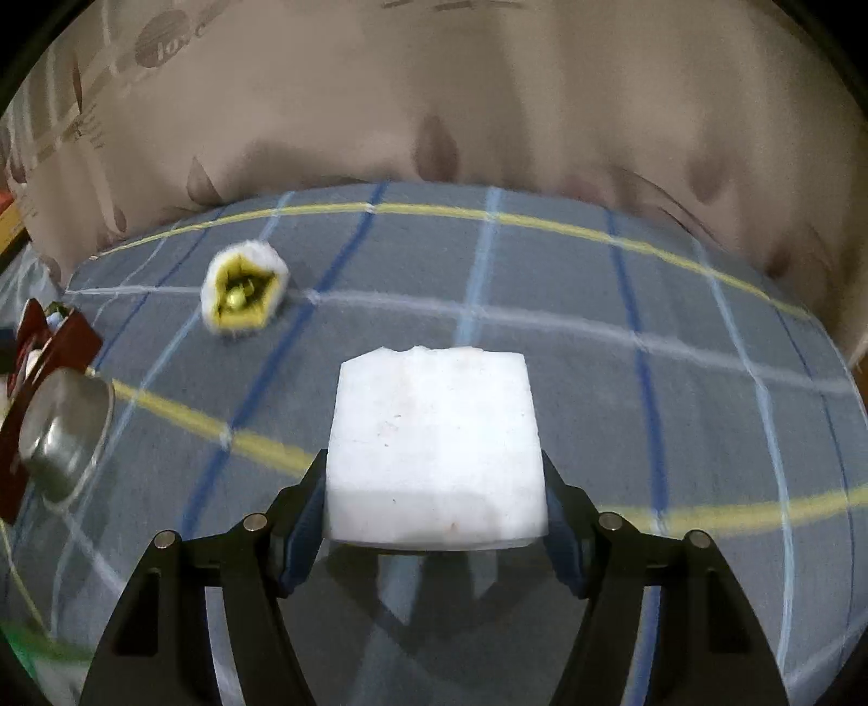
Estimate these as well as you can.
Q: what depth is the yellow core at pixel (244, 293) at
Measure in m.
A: Roughly 0.180 m.
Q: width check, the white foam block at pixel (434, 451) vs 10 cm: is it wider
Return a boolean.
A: False
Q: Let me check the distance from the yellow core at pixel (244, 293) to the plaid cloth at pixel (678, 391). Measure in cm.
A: Roughly 26.1 cm.
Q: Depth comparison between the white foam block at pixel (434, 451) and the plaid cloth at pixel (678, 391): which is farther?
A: The plaid cloth.
